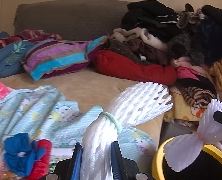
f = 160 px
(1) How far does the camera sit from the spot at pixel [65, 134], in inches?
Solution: Approx. 14.3 inches.
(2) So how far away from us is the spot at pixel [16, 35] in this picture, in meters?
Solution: Approx. 1.180 meters.
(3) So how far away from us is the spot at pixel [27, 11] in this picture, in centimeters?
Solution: Approx. 174.1 centimeters.
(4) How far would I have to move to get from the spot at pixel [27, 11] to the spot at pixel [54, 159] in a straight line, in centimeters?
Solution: Approx. 217.6 centimeters.
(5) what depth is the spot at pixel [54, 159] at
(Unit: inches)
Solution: Approx. 11.3 inches.
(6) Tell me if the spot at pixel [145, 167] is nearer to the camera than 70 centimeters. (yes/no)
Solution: Yes.
